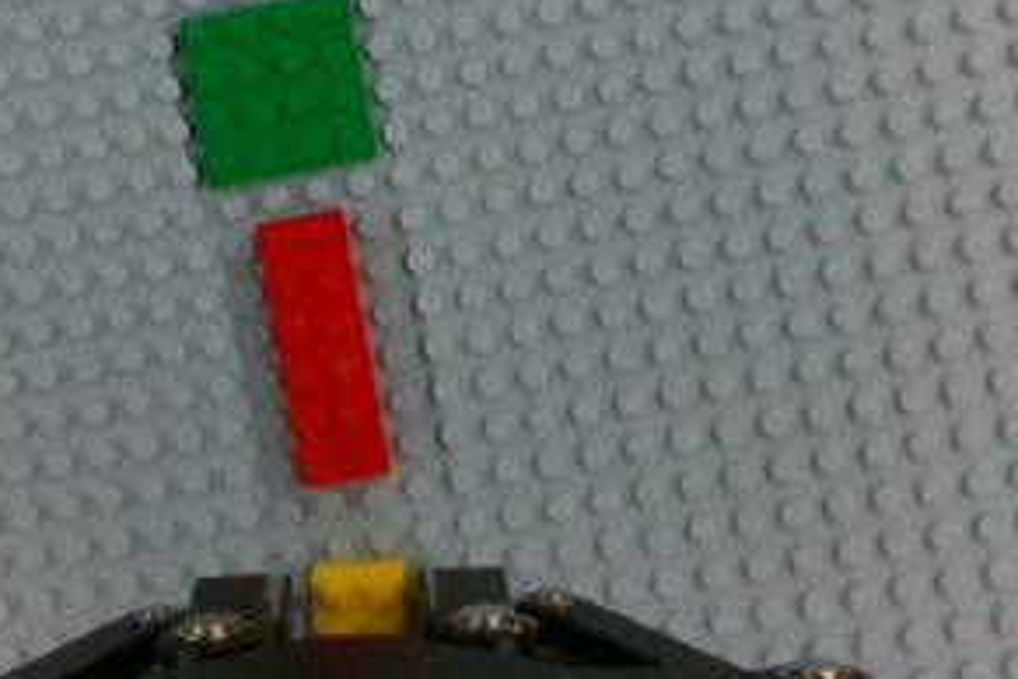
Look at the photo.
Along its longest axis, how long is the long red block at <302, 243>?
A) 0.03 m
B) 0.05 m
B) 0.05 m
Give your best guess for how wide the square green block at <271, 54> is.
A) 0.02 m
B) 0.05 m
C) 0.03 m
C) 0.03 m
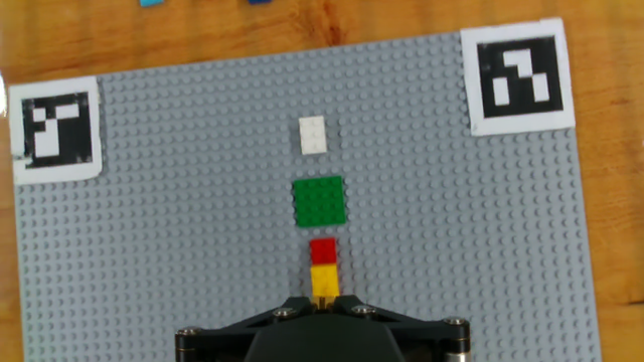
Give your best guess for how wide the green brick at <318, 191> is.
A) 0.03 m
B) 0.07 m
A) 0.03 m
